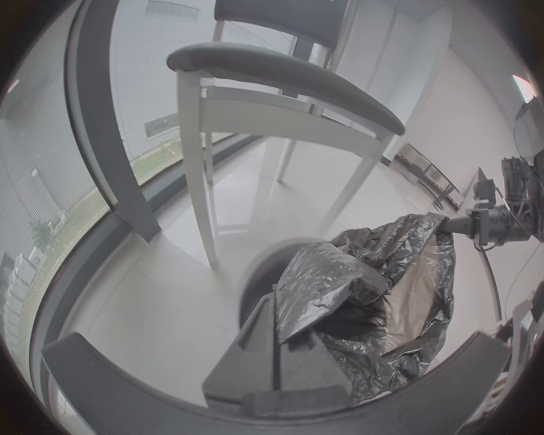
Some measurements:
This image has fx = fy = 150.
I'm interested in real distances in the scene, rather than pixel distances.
The segment joining point (x=347, y=223) and point (x=155, y=296) has a length of 89.5 cm.
The segment joining point (x=219, y=107) and point (x=231, y=141) has a length of 72.7 cm.
The segment joining point (x=199, y=302) and point (x=177, y=143) has a length of 60.7 cm.
Point (x=214, y=194) sits 56.3 cm from the camera.
Comparing point (x=347, y=223) with point (x=219, y=107), the object at greater depth is point (x=347, y=223).
The z-distance from the camera to point (x=199, y=302) is 33.4 cm.
From the viewpoint of this photo, point (x=231, y=141) is 76.4 cm away.
From the lens, point (x=155, y=296) is about 30.3 cm away.
